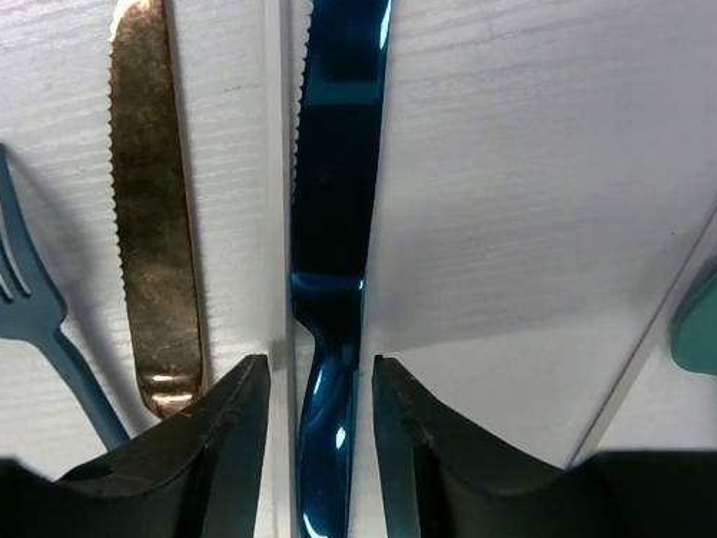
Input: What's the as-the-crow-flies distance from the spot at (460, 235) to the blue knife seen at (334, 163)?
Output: Roughly 0.037 metres.
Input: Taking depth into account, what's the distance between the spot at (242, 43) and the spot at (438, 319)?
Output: Roughly 0.085 metres.
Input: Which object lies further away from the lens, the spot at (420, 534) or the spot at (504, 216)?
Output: The spot at (504, 216).
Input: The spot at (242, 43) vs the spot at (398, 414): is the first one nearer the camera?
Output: No.
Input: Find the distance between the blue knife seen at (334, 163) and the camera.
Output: Roughly 0.135 metres.
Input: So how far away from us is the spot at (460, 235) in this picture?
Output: Roughly 0.146 metres.
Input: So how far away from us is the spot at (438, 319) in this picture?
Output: Roughly 0.155 metres.
